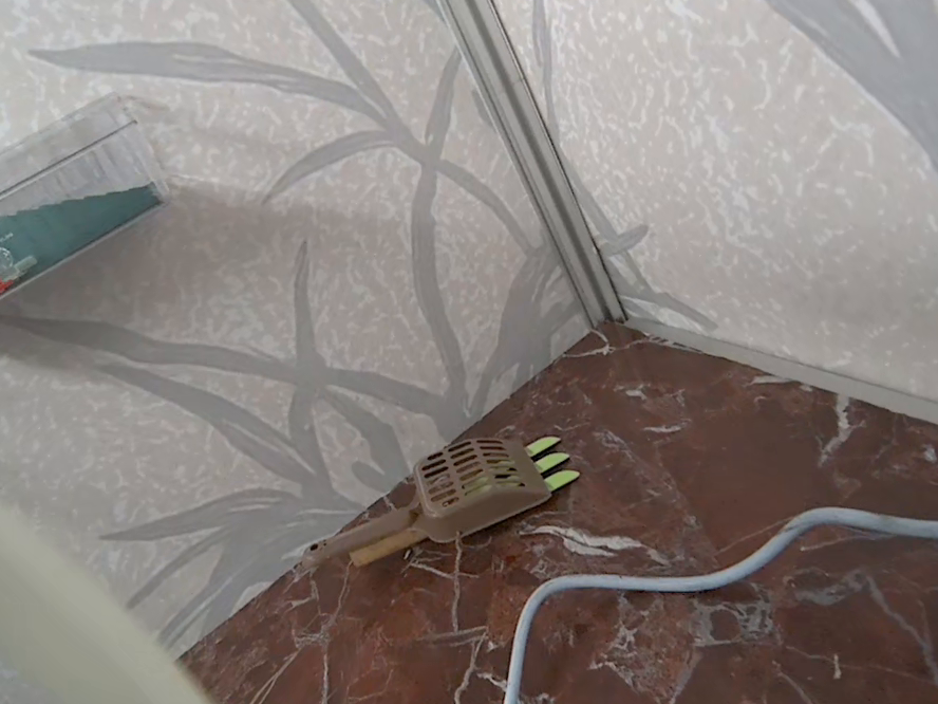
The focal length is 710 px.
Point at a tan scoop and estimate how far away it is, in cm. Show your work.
Pixel: (476, 480)
Opposite edges: (305, 556), (533, 458)
Size in the image = sqrt((533 - 305)^2 + (556 - 458)^2) = 248 px
True size ≈ 19.4 cm
Depth = focal length * true size / size in the image = 710 * 19.4 / 248 = 55.5 cm
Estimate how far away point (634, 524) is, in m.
0.48
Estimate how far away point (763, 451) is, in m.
0.48
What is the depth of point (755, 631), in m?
0.38
